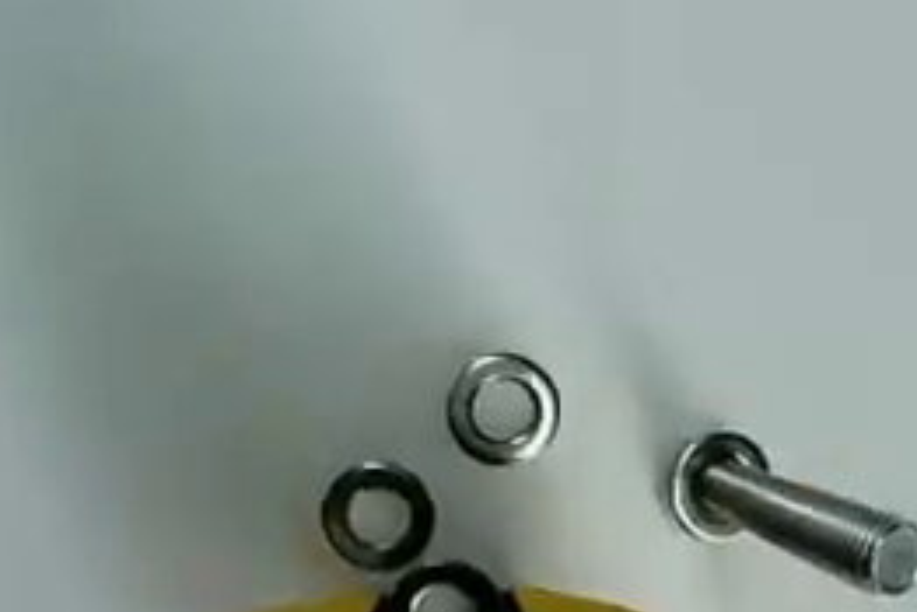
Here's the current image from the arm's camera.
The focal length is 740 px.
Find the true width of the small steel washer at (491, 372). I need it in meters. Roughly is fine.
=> ~0.02 meters.
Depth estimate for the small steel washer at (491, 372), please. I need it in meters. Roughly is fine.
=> ~0.13 meters.
